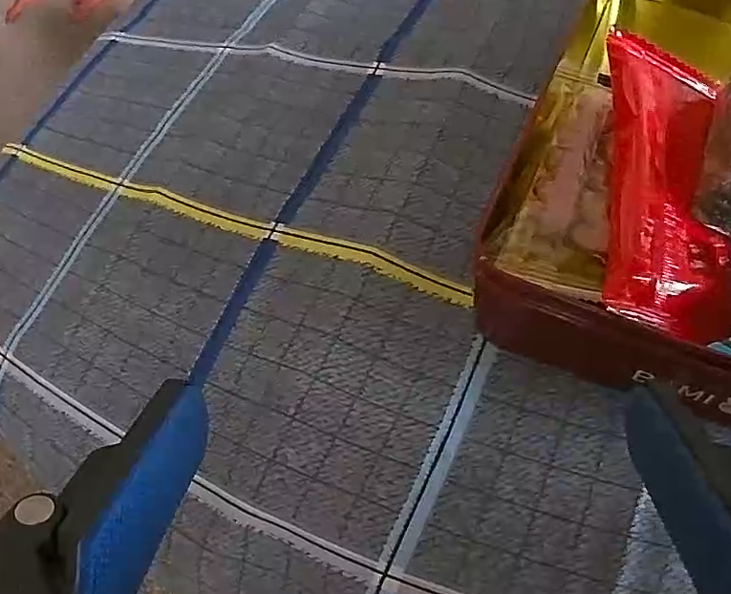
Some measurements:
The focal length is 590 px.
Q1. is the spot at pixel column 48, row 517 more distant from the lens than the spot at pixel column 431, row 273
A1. no

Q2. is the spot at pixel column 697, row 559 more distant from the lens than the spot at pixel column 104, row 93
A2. no

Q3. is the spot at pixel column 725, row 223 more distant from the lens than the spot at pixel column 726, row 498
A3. yes

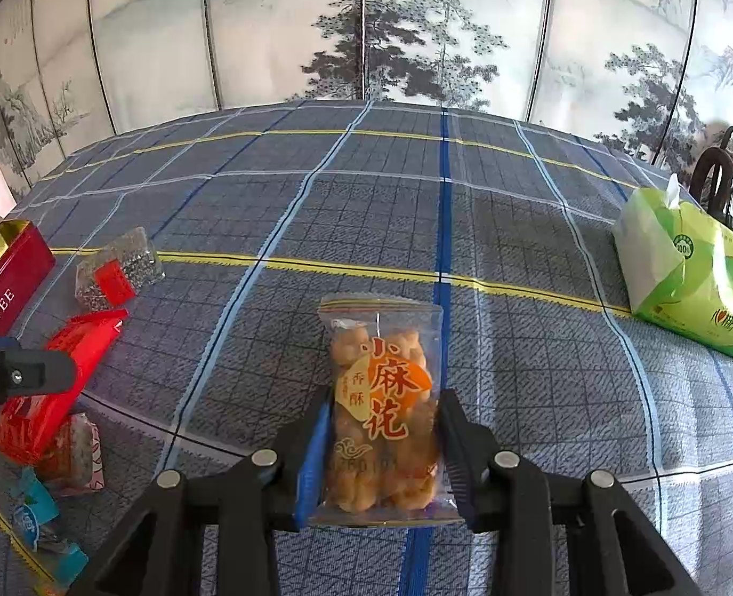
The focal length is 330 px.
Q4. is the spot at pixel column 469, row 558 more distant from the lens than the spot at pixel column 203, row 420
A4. no

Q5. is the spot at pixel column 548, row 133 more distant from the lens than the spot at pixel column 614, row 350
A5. yes

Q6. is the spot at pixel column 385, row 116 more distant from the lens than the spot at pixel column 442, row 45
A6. no

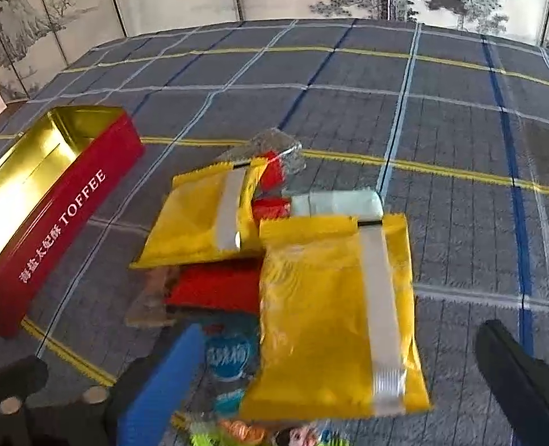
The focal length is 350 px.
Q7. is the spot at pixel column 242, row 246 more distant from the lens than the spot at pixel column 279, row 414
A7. yes

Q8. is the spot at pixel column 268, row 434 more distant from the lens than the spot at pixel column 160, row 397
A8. yes

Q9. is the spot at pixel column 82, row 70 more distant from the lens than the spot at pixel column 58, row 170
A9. yes

